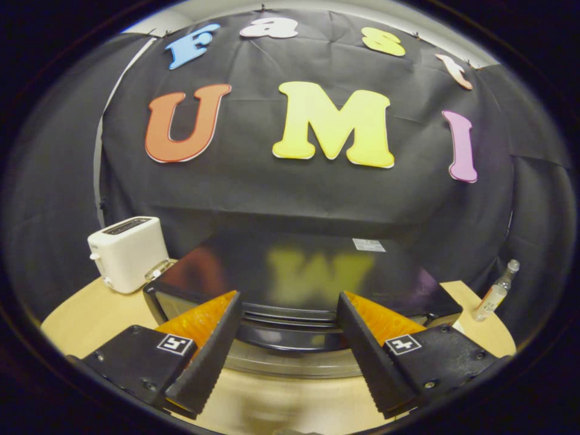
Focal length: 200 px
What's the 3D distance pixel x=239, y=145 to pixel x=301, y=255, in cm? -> 40.8 centimetres or so.
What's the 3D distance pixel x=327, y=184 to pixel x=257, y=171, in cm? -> 19.3 centimetres or so.
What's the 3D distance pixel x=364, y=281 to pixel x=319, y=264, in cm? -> 6.4 centimetres or so.
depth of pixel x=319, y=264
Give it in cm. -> I'd estimate 23.6 centimetres.
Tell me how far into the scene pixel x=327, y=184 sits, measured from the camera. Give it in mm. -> That's 512 millimetres.
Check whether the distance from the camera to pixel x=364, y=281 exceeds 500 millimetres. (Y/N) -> N
